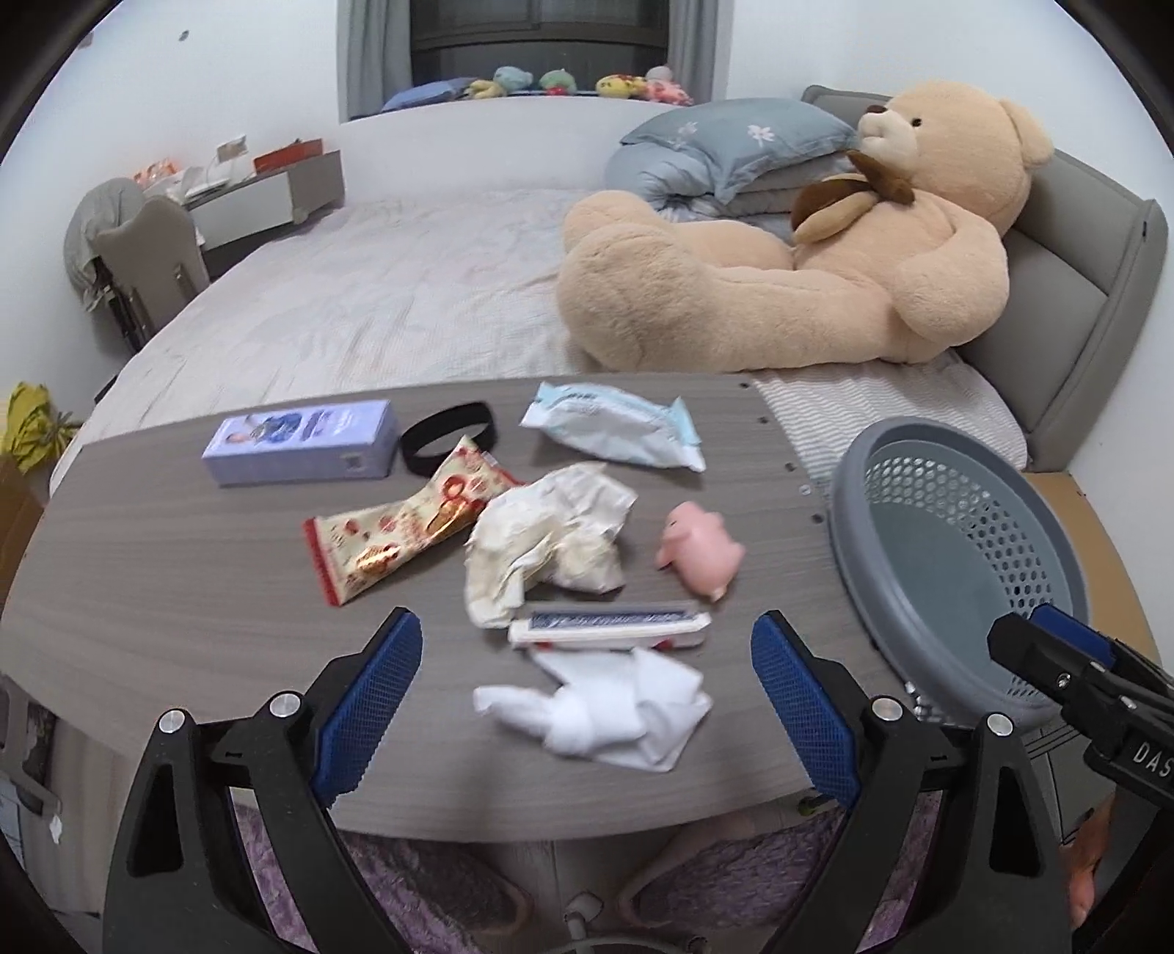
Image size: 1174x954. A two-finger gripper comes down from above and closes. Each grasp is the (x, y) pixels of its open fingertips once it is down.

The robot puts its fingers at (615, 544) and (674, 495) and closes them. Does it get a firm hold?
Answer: No

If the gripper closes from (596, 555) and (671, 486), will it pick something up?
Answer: No

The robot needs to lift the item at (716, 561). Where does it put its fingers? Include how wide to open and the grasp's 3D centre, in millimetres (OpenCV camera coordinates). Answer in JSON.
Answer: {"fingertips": [[652, 600], [726, 524]], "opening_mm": 67, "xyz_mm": [55, 36, 229]}

